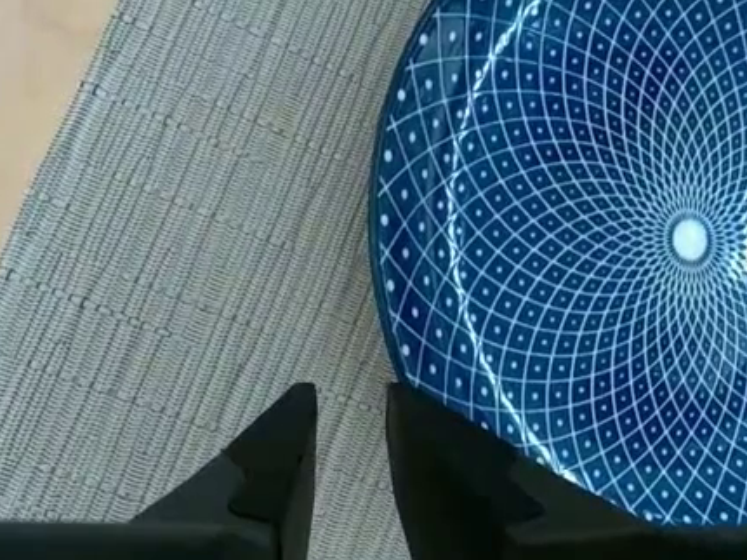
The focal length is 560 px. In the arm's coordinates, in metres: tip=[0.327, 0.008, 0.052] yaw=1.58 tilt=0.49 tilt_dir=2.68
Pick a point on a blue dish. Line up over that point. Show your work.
Blue dish: pixel (612, 183)
Going straight down, the gripper lands at: (291, 395)
Gap right in the picture ~ 0.095 m
Gap up in the picture ~ 0.063 m
Picture right, in the arm's axes = (cos(yaw), sin(yaw)) = (cos(1.58), sin(1.58)) = (-0.009, 1.000)
Picture up, in the arm's axes = (-sin(yaw), cos(yaw)) = (-1.000, -0.009)
Move = gap right * picture right + gap up * picture up = 0.095 * (-0.009, 1.000) + 0.063 * (-1.000, -0.009) = (-0.064, 0.094) m
Goal = tip + move = (0.327, 0.008) + (-0.064, 0.094) = (0.263, 0.102) m
Length of the move = sqrt((-0.064)**2 + 0.094**2) = 0.114 m
Lined up already (within 0.02 m)? 0.114 >= 0.02, so no
